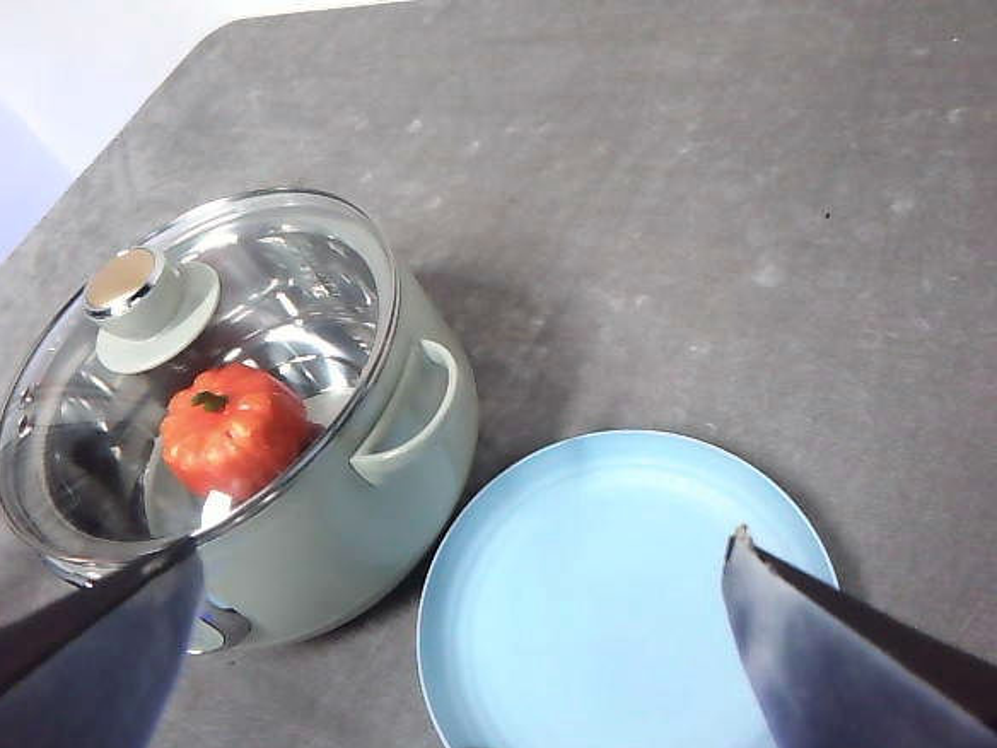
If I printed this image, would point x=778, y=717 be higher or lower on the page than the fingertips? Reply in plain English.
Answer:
In the image, point x=778, y=717 appears lower than the fingertips.
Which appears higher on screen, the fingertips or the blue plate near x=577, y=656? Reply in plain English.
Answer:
The fingertips are higher in the photo.
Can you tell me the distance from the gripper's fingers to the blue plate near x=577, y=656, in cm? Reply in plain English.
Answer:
Straight-line range from the fingertips to the blue plate near x=577, y=656: 26.7cm.
